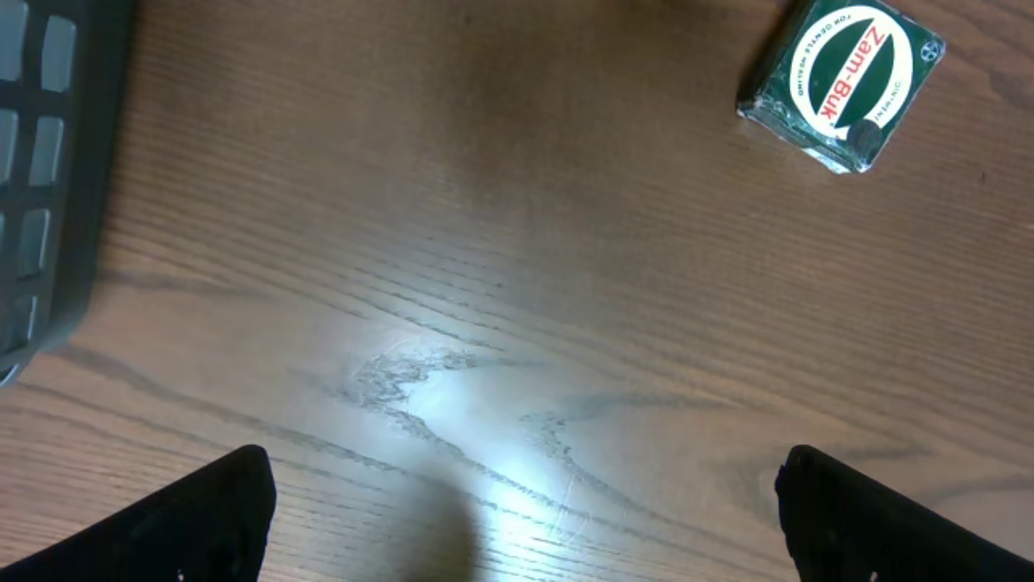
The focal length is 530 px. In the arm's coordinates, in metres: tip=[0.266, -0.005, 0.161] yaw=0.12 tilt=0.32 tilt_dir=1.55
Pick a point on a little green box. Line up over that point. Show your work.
Little green box: pixel (828, 84)
Where the gripper would land: (502, 313)
Gap right in the picture ≈ 0.140 m
Gap up in the picture ≈ 0.106 m
Picture right, in the arm's axes = (cos(yaw), sin(yaw)) = (cos(0.12), sin(0.12)) = (0.993, 0.120)
Picture up, in the arm's axes = (-sin(yaw), cos(yaw)) = (-0.120, 0.993)
Move = gap right × picture right + gap up × picture up = 0.140 × (0.993, 0.120) + 0.106 × (-0.120, 0.993) = (0.126, 0.122) m
Target = tip + move = (0.266, -0.005) + (0.126, 0.122) = (0.392, 0.117) m
Length of the move = √(0.126² + 0.122²) = 0.175 m
Lined up before the move (within 0.02 m)? 0.175 ≥ 0.02, so no
